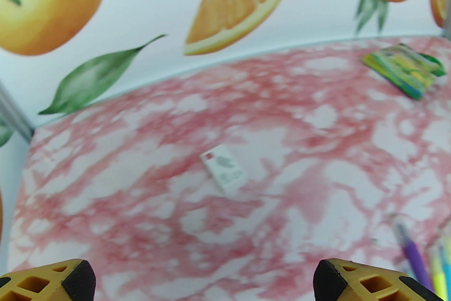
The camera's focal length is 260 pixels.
Numbering the items starting from the image's right edge, which gets number 1, the small white card @ <227, 172> or the green snack packet @ <403, 73>?

the green snack packet

Would the NumPy slice img[:, :img.shape[1] // 2] include the green snack packet @ <403, 73>?

no

